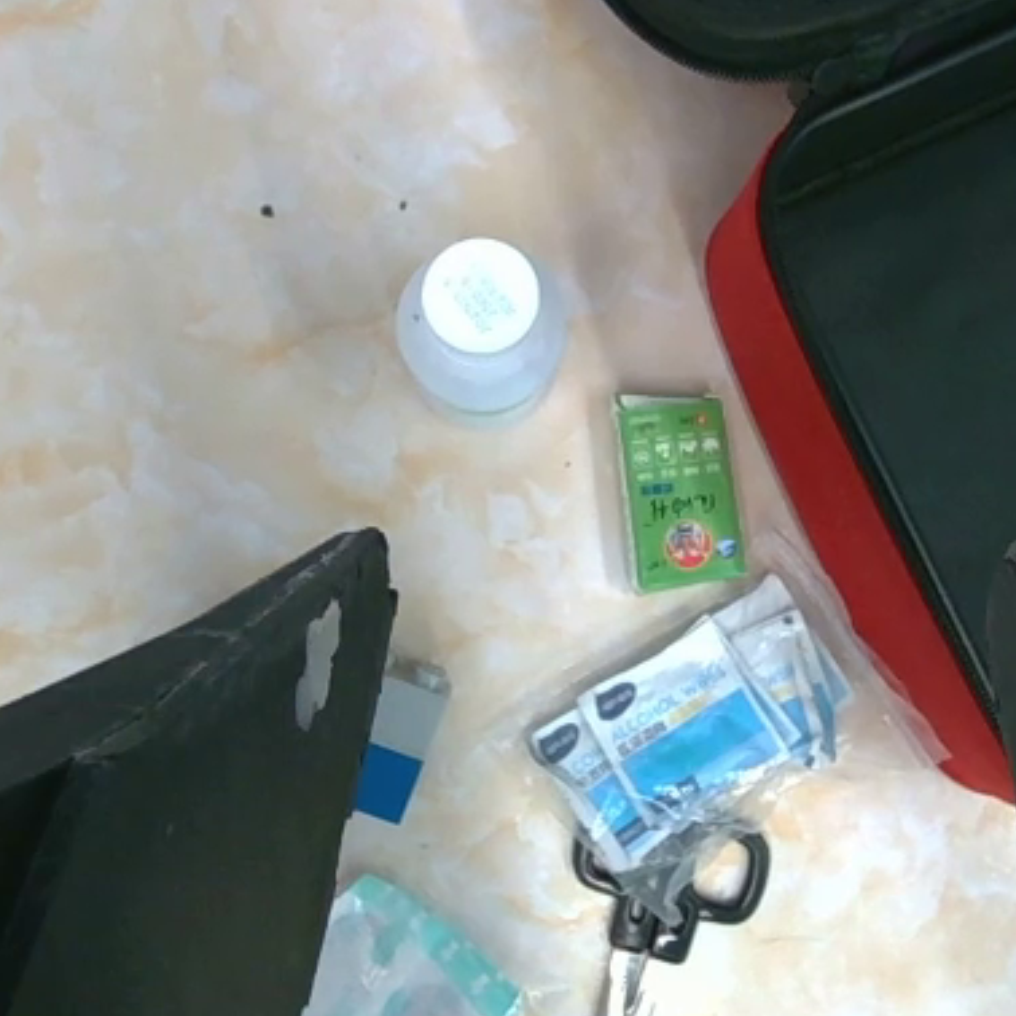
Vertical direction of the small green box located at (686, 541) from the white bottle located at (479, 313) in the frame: down
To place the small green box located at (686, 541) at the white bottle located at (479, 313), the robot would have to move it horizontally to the left in the image.
